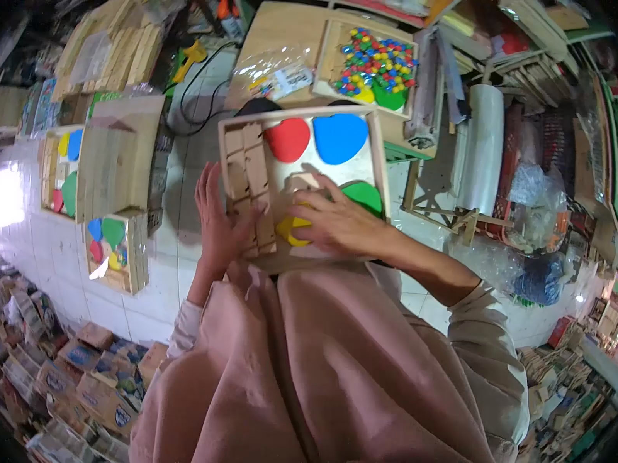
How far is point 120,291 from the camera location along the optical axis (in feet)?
2.011

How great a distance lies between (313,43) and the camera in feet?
1.683

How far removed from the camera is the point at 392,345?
17.3cm

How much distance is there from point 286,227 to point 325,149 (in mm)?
146

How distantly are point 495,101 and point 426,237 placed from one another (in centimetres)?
67.6

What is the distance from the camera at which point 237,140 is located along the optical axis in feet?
1.145

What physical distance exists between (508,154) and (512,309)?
116.2 cm

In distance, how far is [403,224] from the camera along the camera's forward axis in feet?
3.287

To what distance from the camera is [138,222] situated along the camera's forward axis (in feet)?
2.044

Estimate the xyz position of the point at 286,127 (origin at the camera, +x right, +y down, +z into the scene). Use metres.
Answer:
(-0.038, -0.174, 0.370)

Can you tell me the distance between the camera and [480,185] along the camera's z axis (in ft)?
2.051

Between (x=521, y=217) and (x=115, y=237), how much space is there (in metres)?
1.464

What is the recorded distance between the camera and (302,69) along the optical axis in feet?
1.695

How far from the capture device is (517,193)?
1.983 feet

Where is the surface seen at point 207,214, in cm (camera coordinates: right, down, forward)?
(-14.8, -2.5, 32.3)

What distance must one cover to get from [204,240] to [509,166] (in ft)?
3.371

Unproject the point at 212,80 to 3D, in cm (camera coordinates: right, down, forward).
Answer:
(-40.4, -63.1, 78.6)

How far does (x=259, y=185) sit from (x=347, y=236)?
15.8cm
